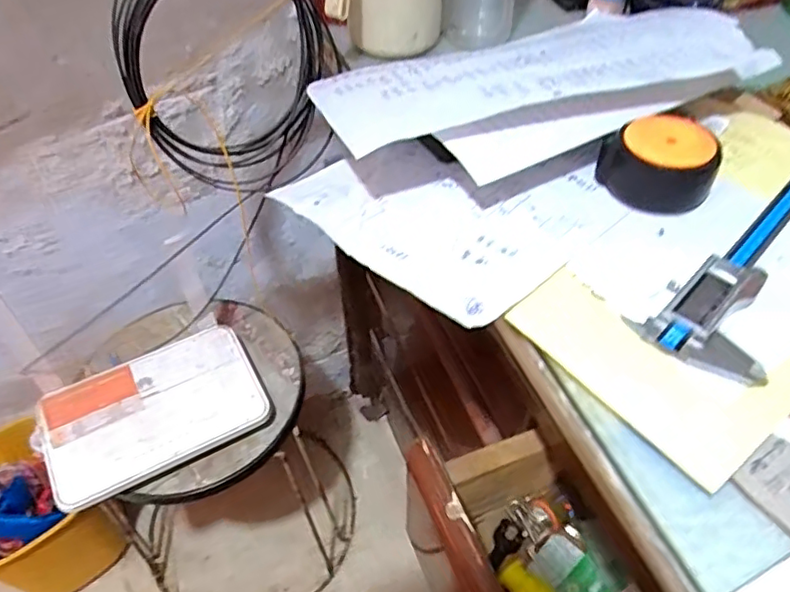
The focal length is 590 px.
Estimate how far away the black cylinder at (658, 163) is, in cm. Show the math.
Opposite edges: (596, 161), (721, 160)
True span ≈ 8.2 cm
Span in pixels = √((721 - 596)² + (161 - 160)²) = 125 px
Distance = focal length · true span / span in pixels = 590 · 8.2 / 125 = 38.7 cm
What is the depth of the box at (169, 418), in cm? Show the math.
Opposite edges: (44, 461), (258, 374)
True span ≈ 26.5 cm
Span in pixels = √((258 - 44)² + (461 - 374)²) = 231 px
Distance = focal length · true span / span in pixels = 590 · 26.5 / 231 = 67.7 cm
